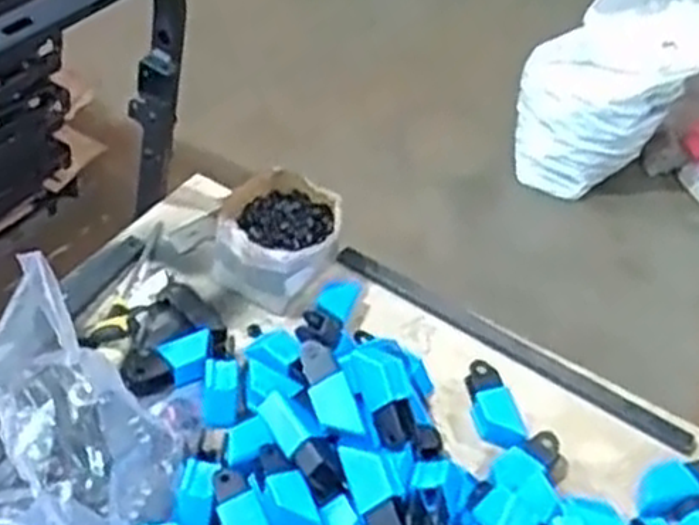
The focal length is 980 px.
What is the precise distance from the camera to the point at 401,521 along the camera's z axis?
2.416ft

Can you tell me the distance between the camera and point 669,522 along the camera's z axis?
829mm

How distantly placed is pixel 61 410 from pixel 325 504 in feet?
0.834

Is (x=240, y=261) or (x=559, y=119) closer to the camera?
(x=240, y=261)

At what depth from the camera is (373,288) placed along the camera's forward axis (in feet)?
3.345

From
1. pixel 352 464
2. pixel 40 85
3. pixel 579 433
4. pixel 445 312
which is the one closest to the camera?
pixel 352 464

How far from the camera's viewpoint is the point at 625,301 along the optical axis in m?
2.357

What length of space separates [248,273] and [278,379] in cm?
14.3

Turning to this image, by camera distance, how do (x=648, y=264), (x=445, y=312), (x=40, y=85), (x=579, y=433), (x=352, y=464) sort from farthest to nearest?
1. (x=648, y=264)
2. (x=40, y=85)
3. (x=445, y=312)
4. (x=579, y=433)
5. (x=352, y=464)

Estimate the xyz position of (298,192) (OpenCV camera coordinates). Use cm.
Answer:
(-5.3, -7.3, 102.3)

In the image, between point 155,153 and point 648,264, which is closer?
point 155,153

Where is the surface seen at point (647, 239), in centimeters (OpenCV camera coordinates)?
(70.3, -5.6, 238.4)

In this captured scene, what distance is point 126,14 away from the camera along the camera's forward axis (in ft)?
7.022

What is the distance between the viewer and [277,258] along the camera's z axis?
92.3 centimetres

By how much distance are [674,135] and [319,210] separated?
188.9cm

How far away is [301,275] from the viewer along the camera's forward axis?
0.950 meters

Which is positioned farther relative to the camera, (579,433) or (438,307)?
(438,307)

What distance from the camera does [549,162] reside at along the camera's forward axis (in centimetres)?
250.9

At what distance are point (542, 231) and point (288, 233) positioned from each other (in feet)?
5.257

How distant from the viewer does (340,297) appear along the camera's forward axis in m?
0.954

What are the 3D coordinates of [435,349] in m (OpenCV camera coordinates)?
(0.083, 0.084, 0.960)

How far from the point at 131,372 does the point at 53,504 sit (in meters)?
0.168

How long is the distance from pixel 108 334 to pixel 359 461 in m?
0.274
